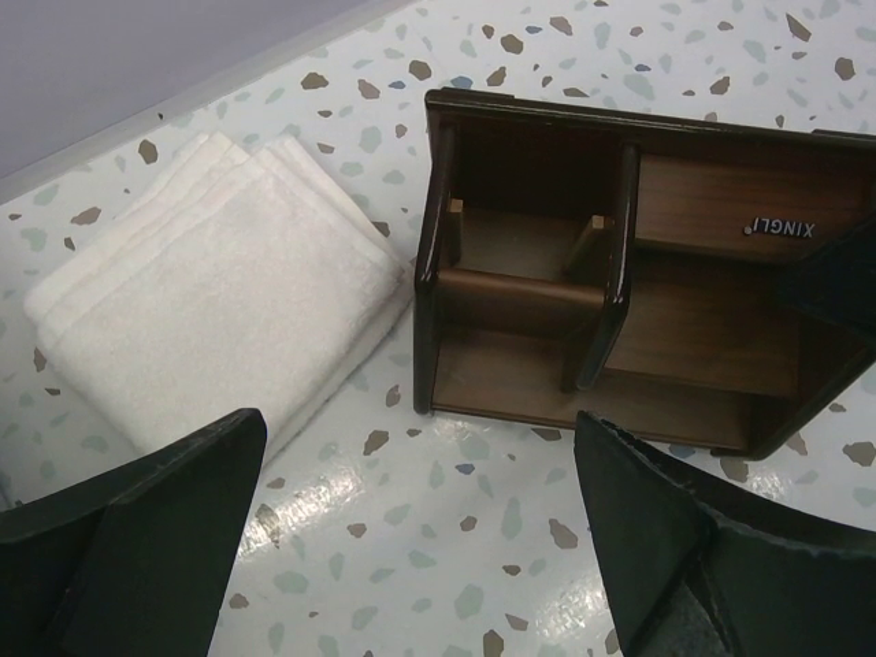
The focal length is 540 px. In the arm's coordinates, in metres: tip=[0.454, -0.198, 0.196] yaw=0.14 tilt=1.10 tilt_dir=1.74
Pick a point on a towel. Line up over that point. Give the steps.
Towel: at (244, 286)
Spot straight below the gripper: (445, 451)
Gap right in the picture ≈ -0.118 m
Gap up in the picture ≈ 0.093 m
Picture right, in the arm's axes = (cos(yaw), sin(yaw)) = (cos(0.14), sin(0.14)) = (0.990, 0.140)
Picture up, in the arm's axes = (-sin(yaw), cos(yaw)) = (-0.140, 0.990)
Move = gap right × picture right + gap up × picture up = -0.118 × (0.990, 0.140) + 0.093 × (-0.140, 0.990) = (-0.130, 0.076) m
New position = tip + move = (0.454, -0.198) + (-0.130, 0.076) = (0.324, -0.122) m
Length of the move = √((-0.130)² + 0.076²) = 0.151 m
Already lined up (within 0.02 m)? 0.151 ≥ 0.02, so no
